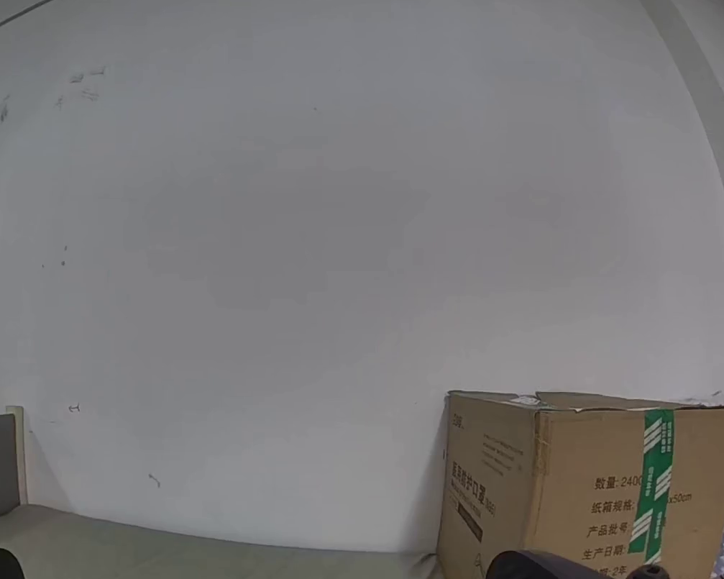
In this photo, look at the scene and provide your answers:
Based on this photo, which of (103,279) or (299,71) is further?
(299,71)

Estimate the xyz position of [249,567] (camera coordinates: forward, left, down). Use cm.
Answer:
(87.9, 26.5, 73.4)

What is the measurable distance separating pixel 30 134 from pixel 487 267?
195.3 centimetres

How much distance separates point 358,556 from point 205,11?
7.183 feet

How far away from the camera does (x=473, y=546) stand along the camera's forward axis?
2.556 feet

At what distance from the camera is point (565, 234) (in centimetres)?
131.2

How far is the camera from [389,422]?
117.3 centimetres

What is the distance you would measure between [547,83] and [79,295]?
1.941m

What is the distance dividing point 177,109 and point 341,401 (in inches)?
48.29

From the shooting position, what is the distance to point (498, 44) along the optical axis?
1.464m

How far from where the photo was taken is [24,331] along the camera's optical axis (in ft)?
3.851

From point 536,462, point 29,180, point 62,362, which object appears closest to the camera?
point 536,462

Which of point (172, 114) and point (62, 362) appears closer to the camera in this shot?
point (62, 362)

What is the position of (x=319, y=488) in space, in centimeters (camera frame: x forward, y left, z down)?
(112.1, 10.8, 59.2)

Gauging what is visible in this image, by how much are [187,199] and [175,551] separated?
3.742ft

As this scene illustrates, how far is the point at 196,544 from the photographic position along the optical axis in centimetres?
97.8

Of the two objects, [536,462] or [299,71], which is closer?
[536,462]

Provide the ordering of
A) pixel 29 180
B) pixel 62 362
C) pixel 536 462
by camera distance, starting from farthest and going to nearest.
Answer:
pixel 29 180 → pixel 62 362 → pixel 536 462

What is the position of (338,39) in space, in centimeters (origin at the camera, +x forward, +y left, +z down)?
(145.4, 3.4, -98.4)

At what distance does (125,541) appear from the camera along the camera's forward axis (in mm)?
900

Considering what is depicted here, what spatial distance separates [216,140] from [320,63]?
49.4 cm

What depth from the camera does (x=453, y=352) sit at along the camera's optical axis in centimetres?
122.2

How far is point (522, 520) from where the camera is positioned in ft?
1.897
